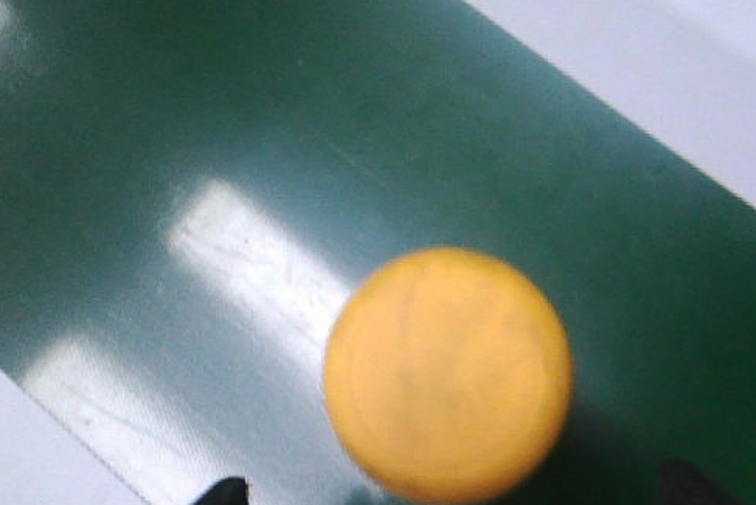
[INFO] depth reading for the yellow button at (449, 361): 4.5 inches.
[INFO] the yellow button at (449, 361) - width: 1.5 inches.
